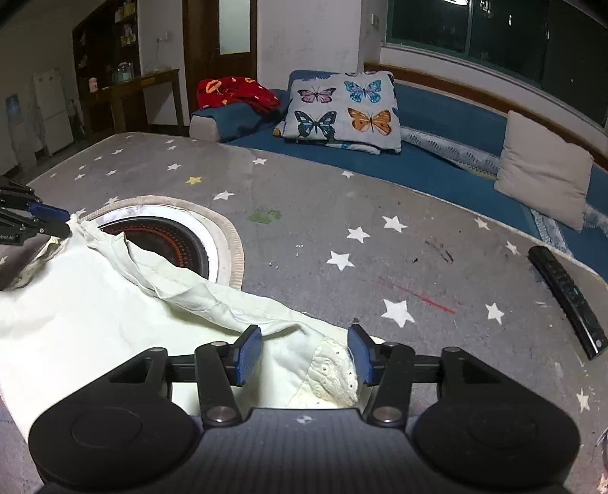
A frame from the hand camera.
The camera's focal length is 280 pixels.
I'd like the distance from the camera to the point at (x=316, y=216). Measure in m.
0.312 m

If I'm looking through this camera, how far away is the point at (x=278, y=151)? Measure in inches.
51.4 in

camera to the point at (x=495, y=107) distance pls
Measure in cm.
137.5 cm

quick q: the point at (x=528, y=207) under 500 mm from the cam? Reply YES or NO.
NO

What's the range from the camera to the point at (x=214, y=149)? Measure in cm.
47.2 cm

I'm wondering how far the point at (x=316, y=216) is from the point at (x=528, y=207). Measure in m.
1.405 m

